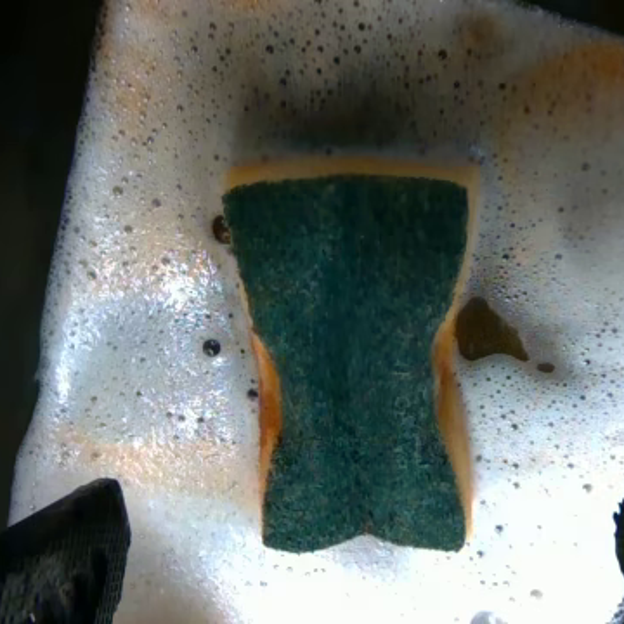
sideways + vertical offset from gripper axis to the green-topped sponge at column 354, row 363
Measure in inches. left by 0.1, then up by 0.3
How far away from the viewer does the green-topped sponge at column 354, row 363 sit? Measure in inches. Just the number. 4.8
